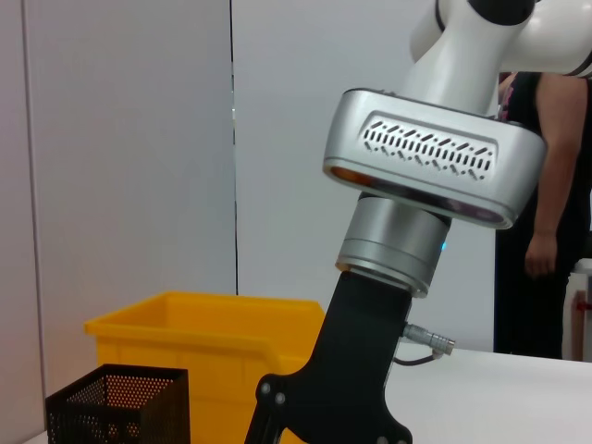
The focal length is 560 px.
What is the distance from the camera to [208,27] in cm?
83.7

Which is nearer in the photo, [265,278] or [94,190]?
[94,190]

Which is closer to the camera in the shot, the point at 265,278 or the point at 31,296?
the point at 31,296

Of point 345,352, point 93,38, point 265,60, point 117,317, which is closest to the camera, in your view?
point 345,352

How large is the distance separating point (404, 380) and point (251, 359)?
29.3 centimetres

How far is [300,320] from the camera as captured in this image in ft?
1.92

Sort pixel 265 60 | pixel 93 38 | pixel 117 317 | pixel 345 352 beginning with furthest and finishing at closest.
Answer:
pixel 265 60 → pixel 93 38 → pixel 117 317 → pixel 345 352

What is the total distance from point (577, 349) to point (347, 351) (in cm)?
233.7

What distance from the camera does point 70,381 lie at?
1.965ft

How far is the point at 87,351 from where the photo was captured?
62.0cm

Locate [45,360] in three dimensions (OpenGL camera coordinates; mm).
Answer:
(-243, -135, -568)

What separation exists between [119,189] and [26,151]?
0.14 meters

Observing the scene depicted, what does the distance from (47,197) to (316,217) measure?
16.79 inches

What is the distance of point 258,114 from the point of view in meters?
0.90

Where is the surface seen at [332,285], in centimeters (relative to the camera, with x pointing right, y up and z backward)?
(6.7, -9.5, -88.6)

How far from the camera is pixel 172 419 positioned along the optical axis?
15.48 inches

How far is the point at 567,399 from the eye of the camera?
62.8 centimetres

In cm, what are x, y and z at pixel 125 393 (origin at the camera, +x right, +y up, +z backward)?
(-12.6, -13.0, -43.6)

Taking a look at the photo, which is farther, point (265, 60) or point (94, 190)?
point (265, 60)

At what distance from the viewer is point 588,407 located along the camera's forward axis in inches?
23.83

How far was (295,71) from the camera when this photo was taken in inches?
34.28

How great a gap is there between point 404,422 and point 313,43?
55.9 centimetres

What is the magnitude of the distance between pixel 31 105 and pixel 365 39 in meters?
0.49
